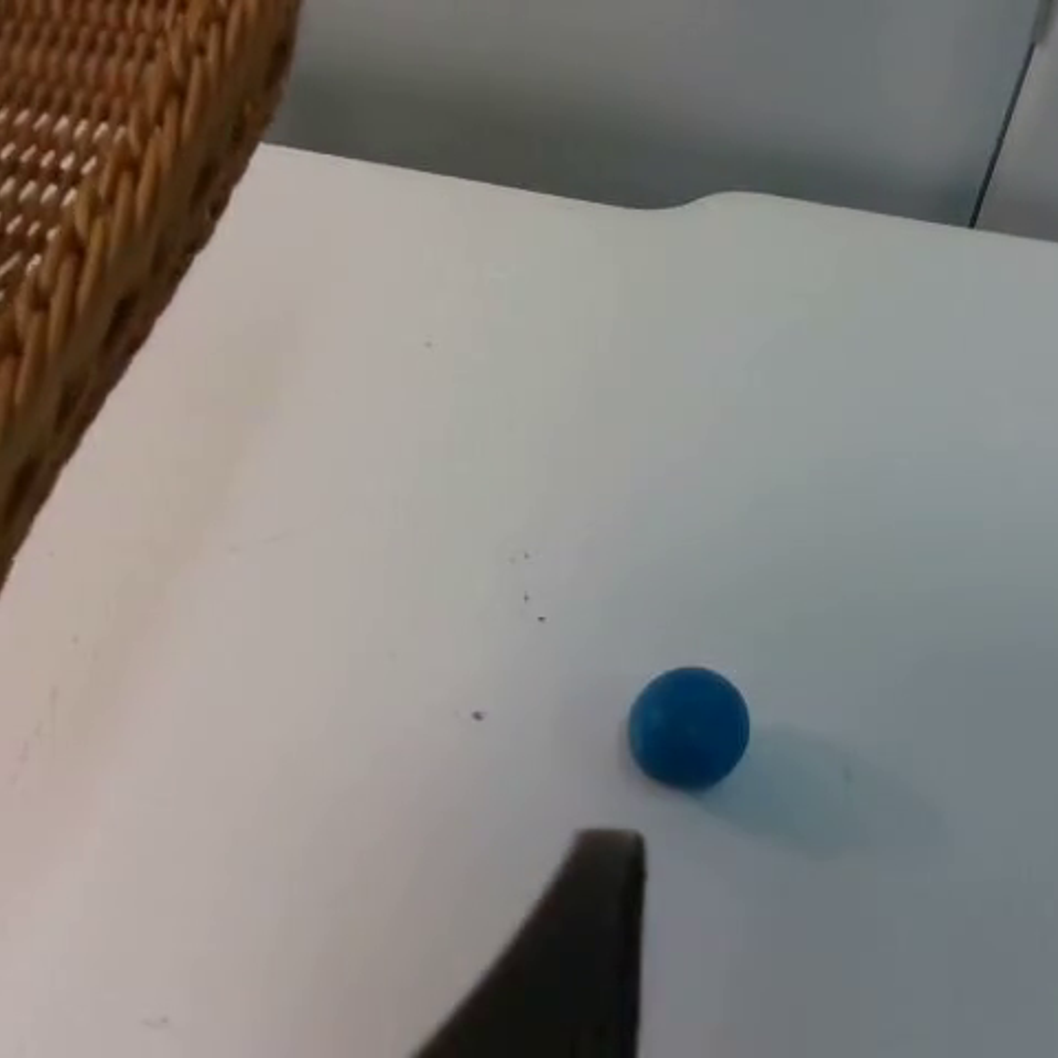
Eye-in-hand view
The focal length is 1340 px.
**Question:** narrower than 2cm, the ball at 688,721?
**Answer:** Nope.

